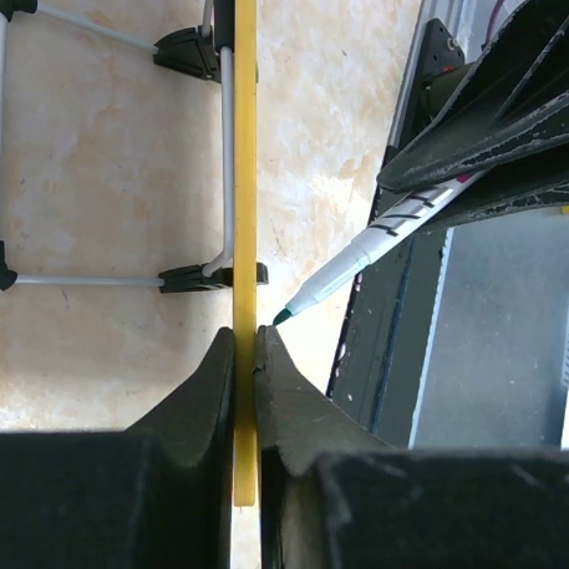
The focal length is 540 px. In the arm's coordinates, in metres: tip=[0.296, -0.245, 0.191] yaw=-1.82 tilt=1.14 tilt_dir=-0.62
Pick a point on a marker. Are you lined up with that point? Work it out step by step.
Marker: pixel (412, 211)
Going straight down, the gripper lands at: (39, 342)
Offset right in the image: about 0.047 m
Offset up in the image: about 0.041 m
Image right, in the arm's axes = (cos(yaw), sin(yaw)) = (cos(-1.82), sin(-1.82)) = (-0.247, -0.969)
Image up, in the arm's axes = (-sin(yaw), cos(yaw)) = (0.969, -0.247)
Move = offset right * image right + offset up * image up = 0.047 * (-0.247, -0.969) + 0.041 * (0.969, -0.247) = (0.028, -0.056) m
Target = tip + move = (0.296, -0.245) + (0.028, -0.056) = (0.324, -0.301) m
Distance to move = sqrt(0.028^2 + (-0.056)^2) = 0.063 m
Lined up (within 0.02 m)? 0.063 >= 0.02, so no
